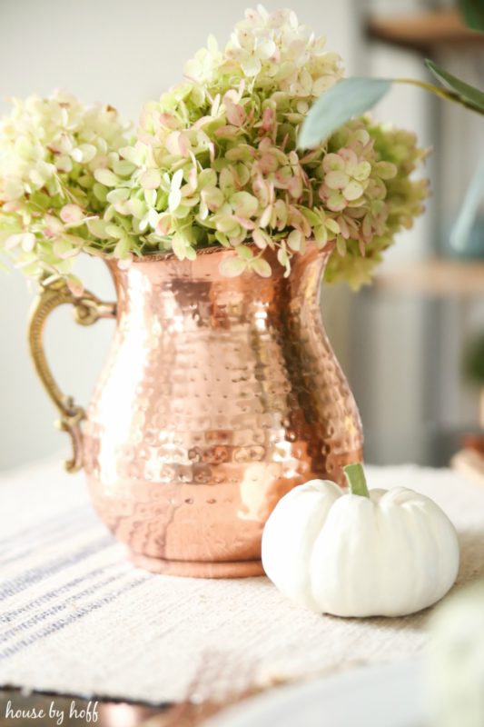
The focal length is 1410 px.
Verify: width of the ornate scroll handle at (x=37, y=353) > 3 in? no
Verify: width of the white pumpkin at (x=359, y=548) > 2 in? yes
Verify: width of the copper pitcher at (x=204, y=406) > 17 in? no
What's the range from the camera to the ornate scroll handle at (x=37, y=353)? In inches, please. ~35.4 in
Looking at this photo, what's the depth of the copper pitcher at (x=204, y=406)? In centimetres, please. ~81.5 cm
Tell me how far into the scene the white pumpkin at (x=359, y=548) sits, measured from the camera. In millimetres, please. ~740 mm
